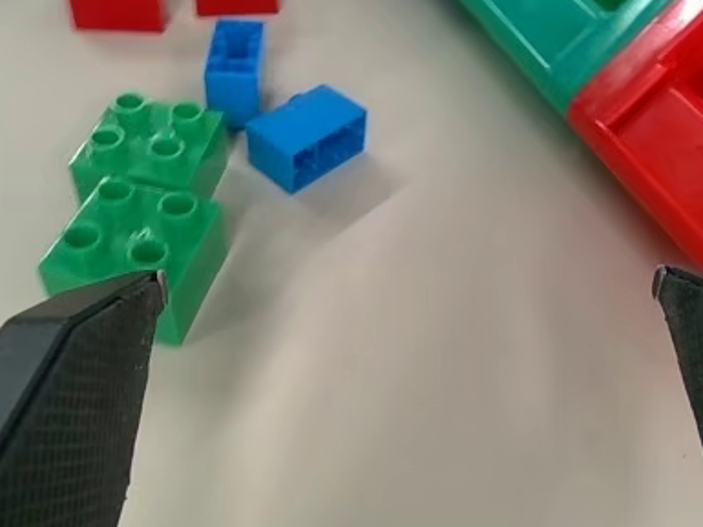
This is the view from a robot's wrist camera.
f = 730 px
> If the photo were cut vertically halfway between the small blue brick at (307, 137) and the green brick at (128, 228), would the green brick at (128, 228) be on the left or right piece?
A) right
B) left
B
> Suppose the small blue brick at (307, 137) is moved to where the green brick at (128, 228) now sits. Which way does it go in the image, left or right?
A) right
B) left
B
